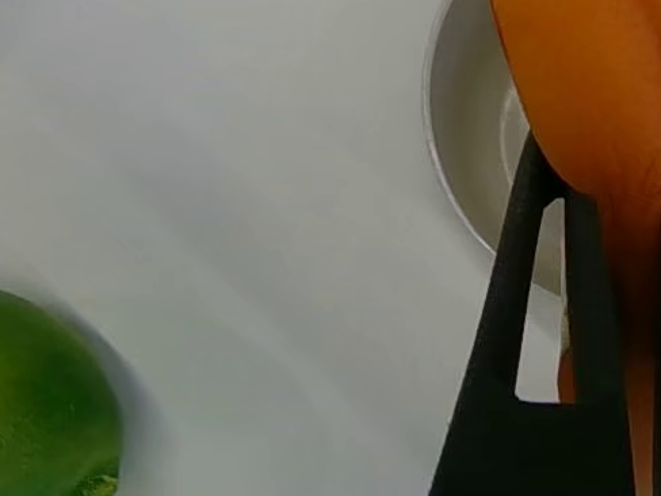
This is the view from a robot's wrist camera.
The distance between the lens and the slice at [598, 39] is 0.10 metres.
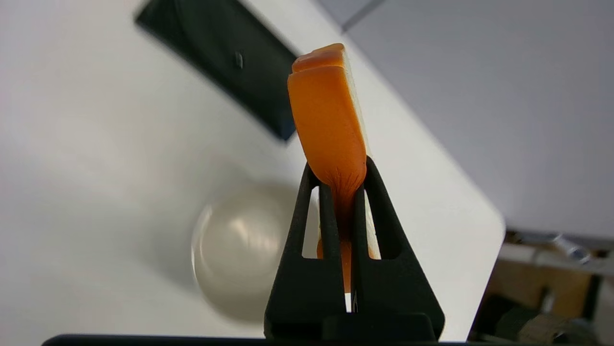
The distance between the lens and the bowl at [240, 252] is 0.29 metres.
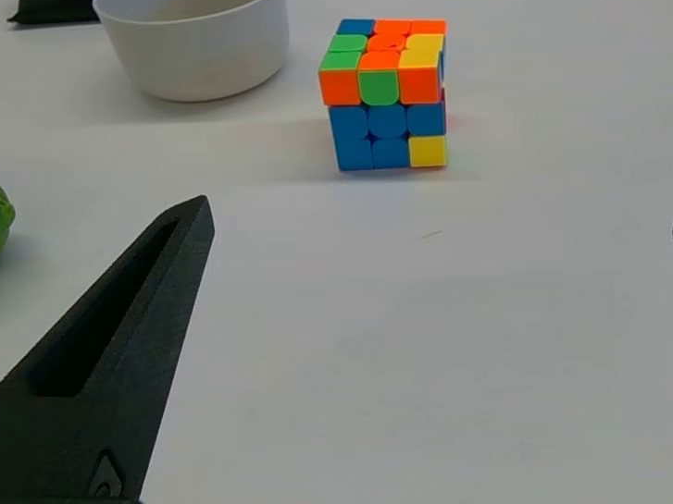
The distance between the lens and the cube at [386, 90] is 0.28 metres.
